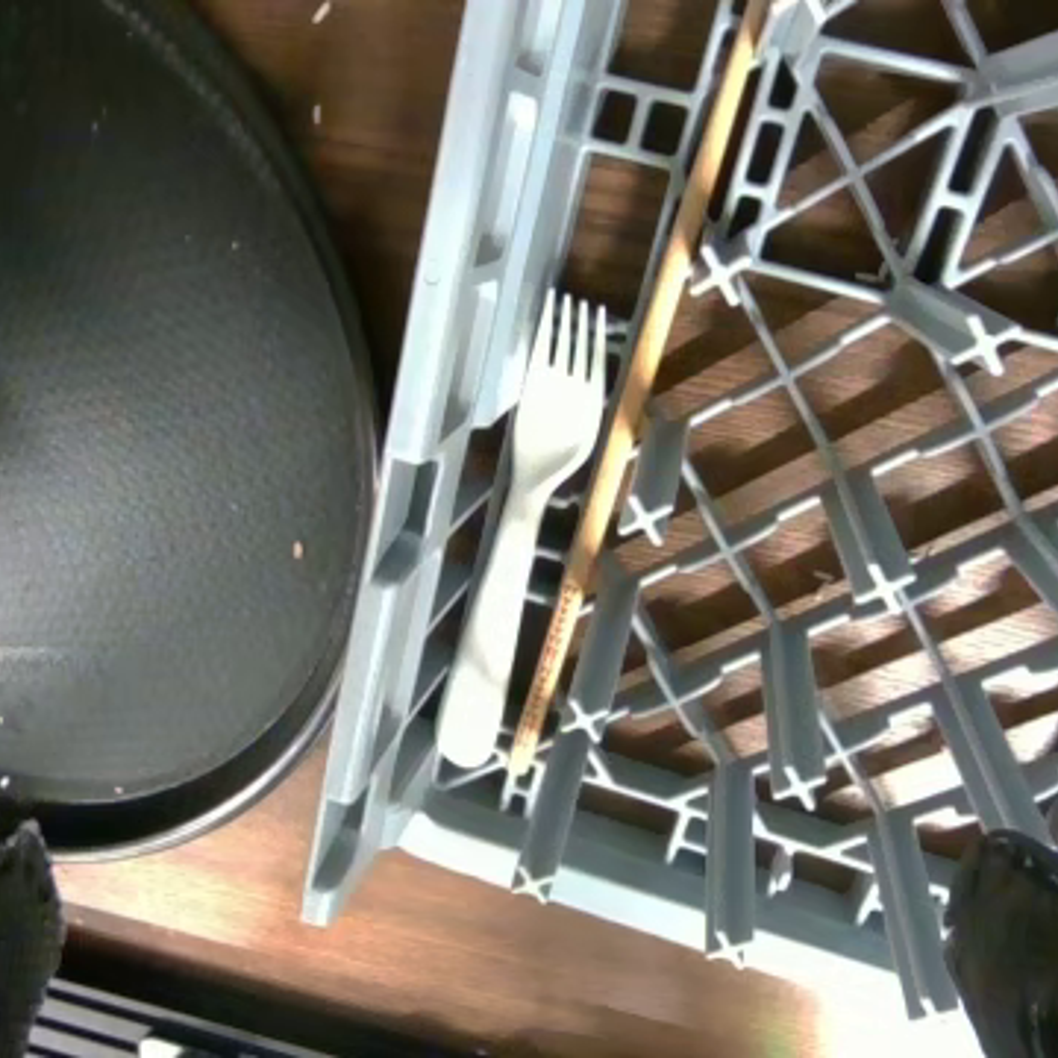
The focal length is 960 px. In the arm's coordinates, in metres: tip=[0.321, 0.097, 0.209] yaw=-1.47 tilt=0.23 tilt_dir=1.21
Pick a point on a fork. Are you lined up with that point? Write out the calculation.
Fork: pixel (562, 392)
Going straight down, the gripper lands at: (643, 447)
Error right in the image: about -0.024 m
Error up in the image: about 0.012 m
Image right, in the arm's axes = (cos(yaw), sin(yaw)) = (cos(-1.47), sin(-1.47)) = (0.101, -0.995)
Image up, in the arm's axes = (-sin(yaw), cos(yaw)) = (0.995, 0.101)
Move = error right * image right + error up * image up = -0.024 * (0.101, -0.995) + 0.012 * (0.995, 0.101) = (0.010, 0.025) m
Goal = tip + move = (0.321, 0.097) + (0.010, 0.025) = (0.331, 0.122) m
Distance to move = sqrt(0.010^2 + 0.025^2) = 0.027 m
Lined up (within 0.02 m)? 0.027 >= 0.02, so no
